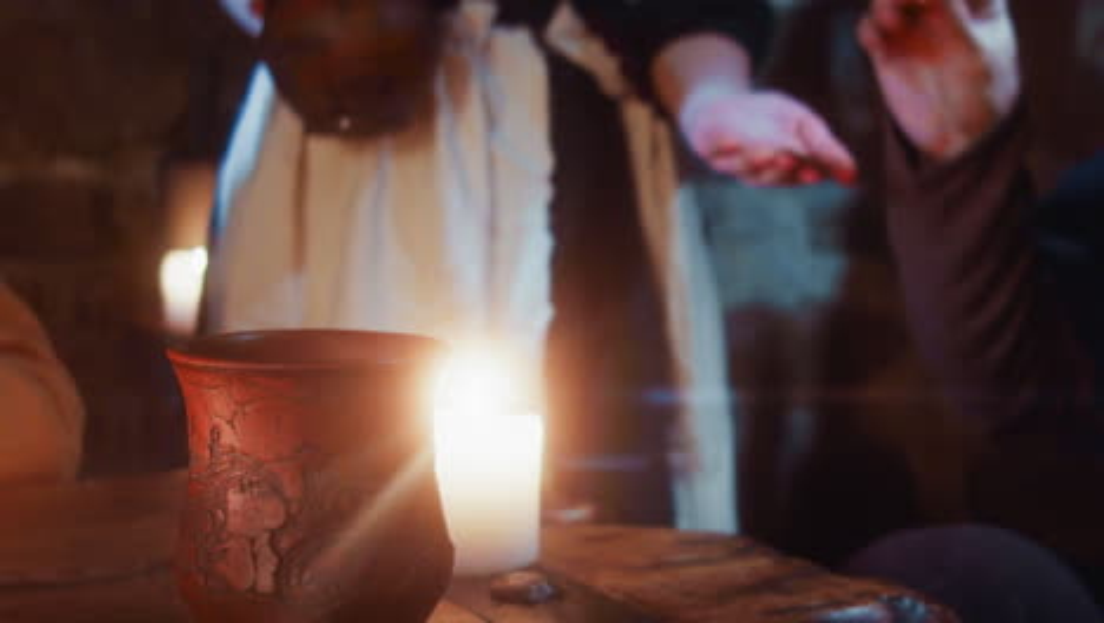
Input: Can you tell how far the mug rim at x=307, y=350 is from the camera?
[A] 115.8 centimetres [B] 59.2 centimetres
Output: [B]
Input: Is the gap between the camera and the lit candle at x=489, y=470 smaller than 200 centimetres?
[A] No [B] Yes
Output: [B]
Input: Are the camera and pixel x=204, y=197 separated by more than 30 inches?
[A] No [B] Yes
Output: [B]
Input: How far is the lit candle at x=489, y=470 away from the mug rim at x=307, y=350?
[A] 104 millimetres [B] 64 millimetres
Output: [A]
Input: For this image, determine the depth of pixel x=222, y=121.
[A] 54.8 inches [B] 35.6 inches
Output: [B]
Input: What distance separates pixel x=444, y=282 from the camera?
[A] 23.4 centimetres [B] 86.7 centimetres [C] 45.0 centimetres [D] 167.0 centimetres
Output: [B]
